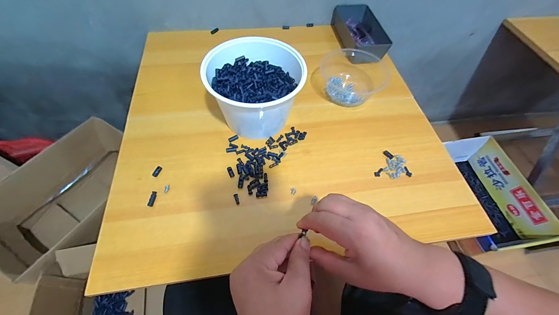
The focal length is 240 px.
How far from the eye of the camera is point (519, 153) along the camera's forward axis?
3.623ft

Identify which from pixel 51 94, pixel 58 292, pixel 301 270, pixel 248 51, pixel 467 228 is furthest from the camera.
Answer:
pixel 51 94

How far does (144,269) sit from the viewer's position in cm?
33.0

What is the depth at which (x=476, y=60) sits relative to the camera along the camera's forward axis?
872 mm

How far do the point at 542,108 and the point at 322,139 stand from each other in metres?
1.23

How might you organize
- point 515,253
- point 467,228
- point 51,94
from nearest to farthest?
point 467,228
point 51,94
point 515,253

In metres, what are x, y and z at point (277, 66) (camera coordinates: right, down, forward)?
(-0.004, -0.172, 0.455)

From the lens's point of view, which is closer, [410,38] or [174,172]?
[174,172]

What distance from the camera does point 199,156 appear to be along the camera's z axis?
430 mm

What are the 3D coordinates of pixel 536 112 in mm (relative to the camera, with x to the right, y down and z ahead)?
(1149, -200, 1080)

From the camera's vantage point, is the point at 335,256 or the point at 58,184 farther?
the point at 58,184

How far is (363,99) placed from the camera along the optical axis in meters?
0.51

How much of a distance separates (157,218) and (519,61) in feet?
4.70

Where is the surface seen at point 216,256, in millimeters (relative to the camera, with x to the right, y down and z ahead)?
(-90, 141, 345)

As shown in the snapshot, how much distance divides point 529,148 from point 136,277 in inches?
59.11

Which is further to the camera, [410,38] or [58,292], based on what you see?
[410,38]

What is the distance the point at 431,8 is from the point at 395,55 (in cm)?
15.1

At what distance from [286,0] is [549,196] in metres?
1.31

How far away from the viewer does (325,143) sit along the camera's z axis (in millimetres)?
457

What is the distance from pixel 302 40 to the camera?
2.105 ft

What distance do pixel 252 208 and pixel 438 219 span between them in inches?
11.52

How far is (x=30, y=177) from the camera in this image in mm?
722

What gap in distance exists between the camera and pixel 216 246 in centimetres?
35.2
